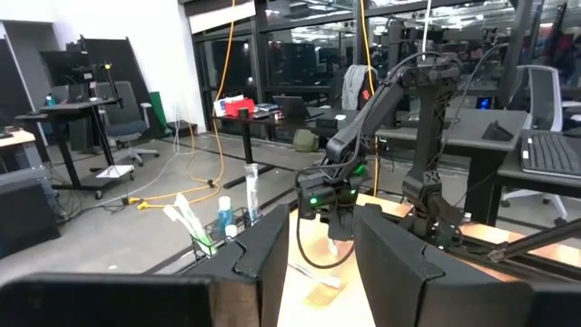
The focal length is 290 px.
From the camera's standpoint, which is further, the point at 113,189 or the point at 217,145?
the point at 217,145

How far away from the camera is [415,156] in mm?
659

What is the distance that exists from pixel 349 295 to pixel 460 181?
2.806m

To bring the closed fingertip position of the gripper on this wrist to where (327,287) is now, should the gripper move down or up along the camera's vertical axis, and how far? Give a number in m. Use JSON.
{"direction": "down", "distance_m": 0.225}

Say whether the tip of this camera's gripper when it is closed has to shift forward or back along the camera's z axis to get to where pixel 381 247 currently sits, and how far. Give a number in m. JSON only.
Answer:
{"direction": "back", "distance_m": 0.033}

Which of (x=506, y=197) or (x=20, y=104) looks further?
(x=20, y=104)

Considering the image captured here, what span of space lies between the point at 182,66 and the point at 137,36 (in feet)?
2.686

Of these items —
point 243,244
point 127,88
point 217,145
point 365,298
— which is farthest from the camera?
point 217,145

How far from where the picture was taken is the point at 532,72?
7.135ft

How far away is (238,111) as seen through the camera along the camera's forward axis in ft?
9.298

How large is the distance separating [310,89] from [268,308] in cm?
402.8

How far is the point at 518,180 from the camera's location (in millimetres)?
894

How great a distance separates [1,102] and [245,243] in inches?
209.93

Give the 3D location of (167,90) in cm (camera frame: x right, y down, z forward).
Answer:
(-225.5, -136.3, 524.0)

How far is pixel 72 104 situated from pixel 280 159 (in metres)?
2.327

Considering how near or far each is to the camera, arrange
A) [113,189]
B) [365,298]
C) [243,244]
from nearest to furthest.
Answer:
1. [243,244]
2. [365,298]
3. [113,189]

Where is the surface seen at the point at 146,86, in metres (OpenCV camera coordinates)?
(-2.579, -1.401, 5.131)

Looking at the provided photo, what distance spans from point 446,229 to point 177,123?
5280mm

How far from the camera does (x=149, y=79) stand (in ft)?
16.802

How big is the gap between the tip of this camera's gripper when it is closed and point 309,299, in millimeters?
513

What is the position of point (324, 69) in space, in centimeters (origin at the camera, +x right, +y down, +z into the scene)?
(40.9, -126.7, 383.7)

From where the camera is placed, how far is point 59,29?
466.6 cm

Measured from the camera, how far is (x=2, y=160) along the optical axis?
2368 mm

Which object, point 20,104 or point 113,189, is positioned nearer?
point 113,189

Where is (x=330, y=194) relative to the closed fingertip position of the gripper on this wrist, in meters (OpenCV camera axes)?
(0.063, 0.036, 0.465)

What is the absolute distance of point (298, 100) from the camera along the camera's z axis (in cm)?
244.6

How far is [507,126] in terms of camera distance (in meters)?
1.015
